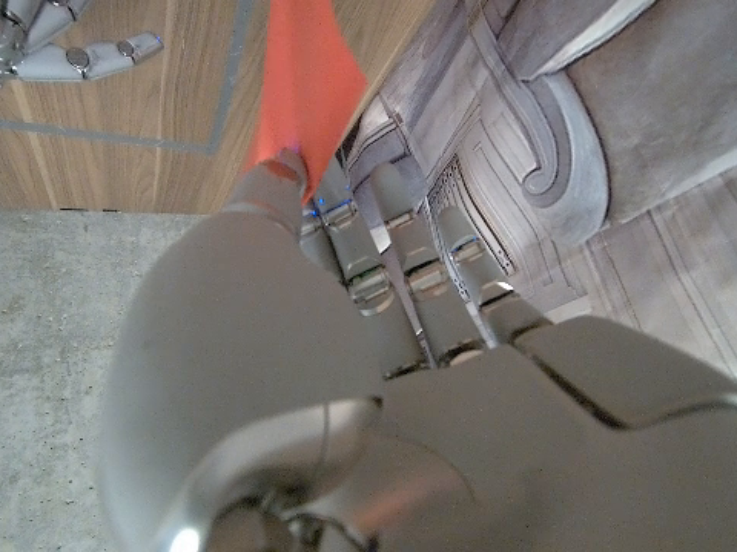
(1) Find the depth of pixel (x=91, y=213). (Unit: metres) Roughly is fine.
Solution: Roughly 0.68 m
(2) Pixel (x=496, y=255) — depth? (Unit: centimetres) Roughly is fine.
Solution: Roughly 49 cm
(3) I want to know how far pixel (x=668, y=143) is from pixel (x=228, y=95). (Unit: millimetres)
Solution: Roughly 570 mm
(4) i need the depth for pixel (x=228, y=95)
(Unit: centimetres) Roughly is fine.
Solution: Roughly 55 cm
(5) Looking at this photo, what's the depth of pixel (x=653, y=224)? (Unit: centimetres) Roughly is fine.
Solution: Roughly 34 cm
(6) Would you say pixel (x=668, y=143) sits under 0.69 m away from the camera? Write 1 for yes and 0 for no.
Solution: 1
